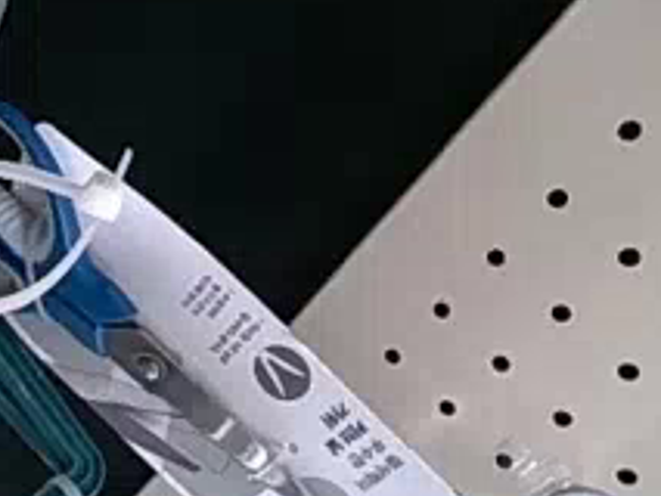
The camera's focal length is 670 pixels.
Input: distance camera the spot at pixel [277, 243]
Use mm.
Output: Roughly 297 millimetres.
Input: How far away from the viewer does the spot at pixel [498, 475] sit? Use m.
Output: Roughly 0.278 metres.
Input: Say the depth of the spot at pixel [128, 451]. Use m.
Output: Depth: 0.360 metres.
